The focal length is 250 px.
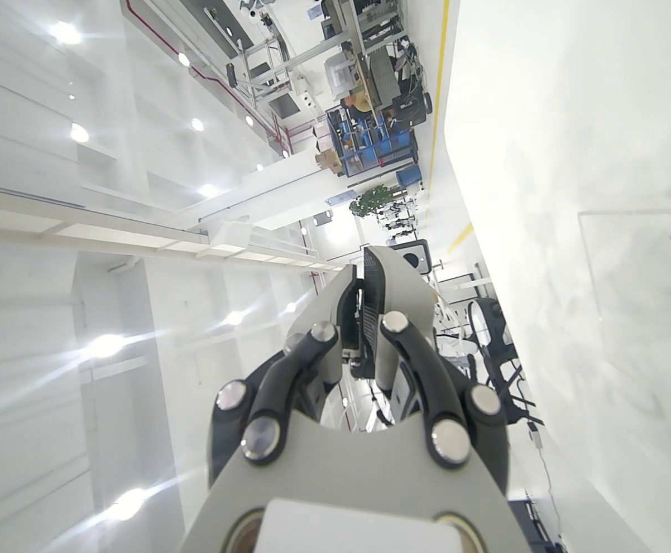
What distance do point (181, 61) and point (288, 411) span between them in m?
7.698

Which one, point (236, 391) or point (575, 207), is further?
point (575, 207)

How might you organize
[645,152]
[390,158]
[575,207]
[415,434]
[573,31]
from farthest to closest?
[390,158] > [575,207] > [573,31] > [645,152] > [415,434]

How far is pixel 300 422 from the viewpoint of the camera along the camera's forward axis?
2.57 inches

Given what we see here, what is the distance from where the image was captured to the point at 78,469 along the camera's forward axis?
3.647m

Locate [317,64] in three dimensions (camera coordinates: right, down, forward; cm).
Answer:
(-30.5, -381.0, 427.4)

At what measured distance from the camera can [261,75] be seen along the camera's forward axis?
11.974ft

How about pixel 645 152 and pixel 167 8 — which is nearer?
pixel 645 152

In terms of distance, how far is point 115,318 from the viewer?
4.363 meters

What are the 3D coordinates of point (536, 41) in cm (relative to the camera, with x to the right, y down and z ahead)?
(15.2, -17.9, 16.4)

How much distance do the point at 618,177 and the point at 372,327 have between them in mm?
173

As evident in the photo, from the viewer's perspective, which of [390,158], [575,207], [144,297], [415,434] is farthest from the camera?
[390,158]

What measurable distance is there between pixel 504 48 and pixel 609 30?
0.410 feet

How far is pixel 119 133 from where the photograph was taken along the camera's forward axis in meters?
4.208

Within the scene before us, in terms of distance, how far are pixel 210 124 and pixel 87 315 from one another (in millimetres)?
4563

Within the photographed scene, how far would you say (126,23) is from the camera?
15.058 ft

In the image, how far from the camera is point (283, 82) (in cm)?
369.3

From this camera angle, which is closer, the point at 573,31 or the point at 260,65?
the point at 573,31

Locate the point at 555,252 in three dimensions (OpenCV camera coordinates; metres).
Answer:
(0.207, -0.023, 0.212)

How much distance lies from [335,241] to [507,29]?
773.1 cm

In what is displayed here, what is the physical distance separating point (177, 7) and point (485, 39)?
24.984ft

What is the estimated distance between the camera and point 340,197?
19.802 ft

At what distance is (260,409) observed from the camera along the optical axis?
66mm
